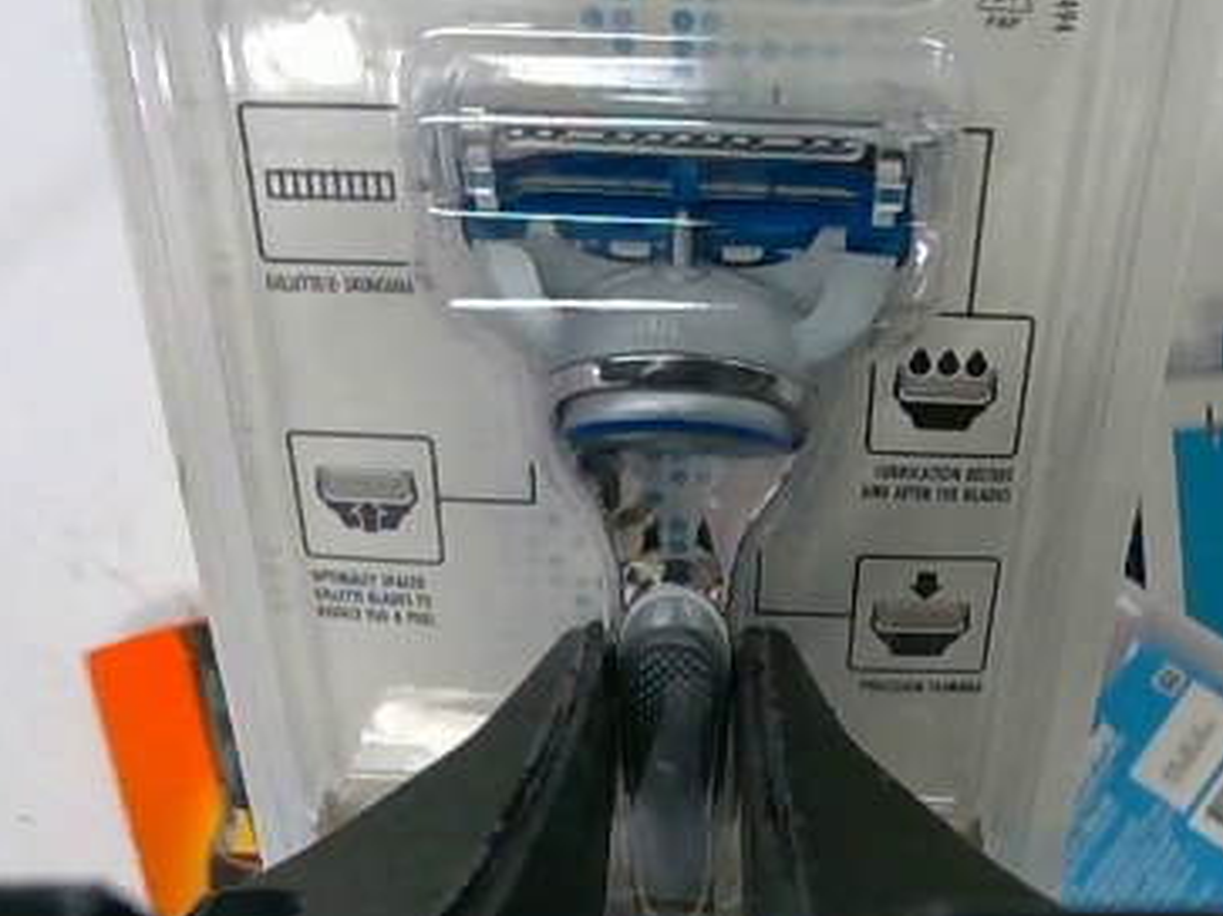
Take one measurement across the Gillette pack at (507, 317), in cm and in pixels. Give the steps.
Real size ≈ 10.2 cm
Opposite edges: (145, 308), (1166, 336)
Apparent size = √((1166 − 145)² + (336 − 308)²) = 1021 px
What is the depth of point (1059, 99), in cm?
12.0
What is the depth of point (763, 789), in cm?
9.7
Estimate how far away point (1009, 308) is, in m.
0.129
